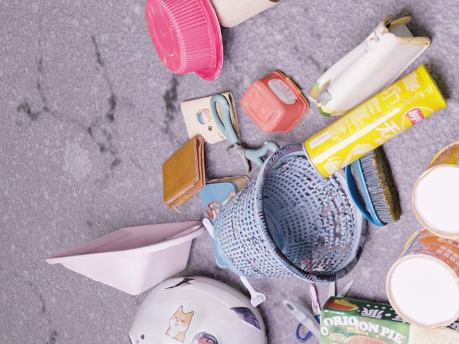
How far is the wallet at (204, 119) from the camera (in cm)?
117.5
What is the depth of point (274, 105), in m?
1.018
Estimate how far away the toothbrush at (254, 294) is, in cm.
117.7
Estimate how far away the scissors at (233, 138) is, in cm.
110.1
